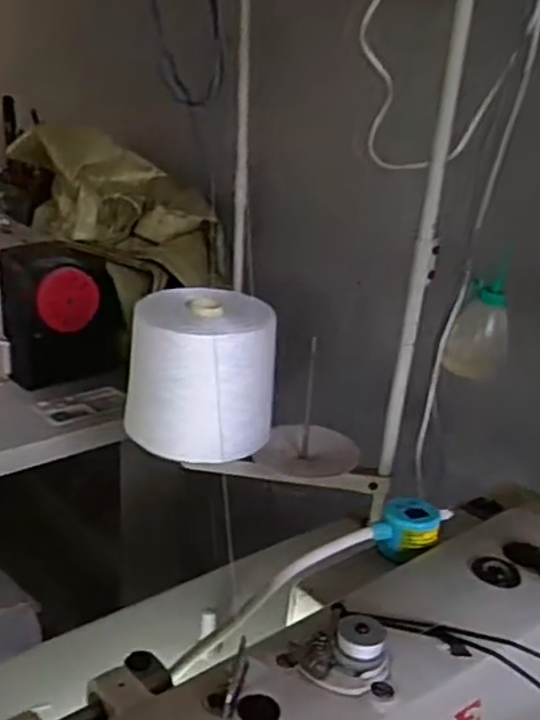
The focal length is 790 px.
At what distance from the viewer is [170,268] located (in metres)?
1.220

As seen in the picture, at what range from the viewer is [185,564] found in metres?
1.497

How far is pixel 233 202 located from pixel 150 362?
52.1 cm

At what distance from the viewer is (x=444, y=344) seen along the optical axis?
878 millimetres

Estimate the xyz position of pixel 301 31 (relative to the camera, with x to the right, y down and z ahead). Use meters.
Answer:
(0.056, -0.602, 1.506)

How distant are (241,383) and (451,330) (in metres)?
0.238

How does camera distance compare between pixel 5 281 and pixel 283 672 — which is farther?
pixel 5 281

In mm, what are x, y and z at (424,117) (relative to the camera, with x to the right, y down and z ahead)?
(158, -247, 839)

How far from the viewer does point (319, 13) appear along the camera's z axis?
146.2 cm

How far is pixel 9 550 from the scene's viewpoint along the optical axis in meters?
2.061

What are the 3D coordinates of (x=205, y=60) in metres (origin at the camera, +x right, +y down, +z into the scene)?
(-0.103, -0.469, 1.278)

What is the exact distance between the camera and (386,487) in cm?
94.4

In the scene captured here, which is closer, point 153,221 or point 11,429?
point 11,429

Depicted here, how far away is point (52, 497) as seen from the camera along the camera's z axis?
1935mm

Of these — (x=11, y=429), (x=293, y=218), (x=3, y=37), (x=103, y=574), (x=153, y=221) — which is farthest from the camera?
(x=3, y=37)

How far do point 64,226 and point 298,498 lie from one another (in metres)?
0.620

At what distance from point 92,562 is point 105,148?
1005mm

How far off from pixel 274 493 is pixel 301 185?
0.553 m

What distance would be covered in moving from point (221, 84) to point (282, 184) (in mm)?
289

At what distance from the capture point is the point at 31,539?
2.007 meters

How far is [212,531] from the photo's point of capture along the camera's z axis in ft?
4.767

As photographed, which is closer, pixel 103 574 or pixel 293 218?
pixel 293 218

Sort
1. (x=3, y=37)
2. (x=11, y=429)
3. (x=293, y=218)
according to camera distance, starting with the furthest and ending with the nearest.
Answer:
1. (x=3, y=37)
2. (x=293, y=218)
3. (x=11, y=429)
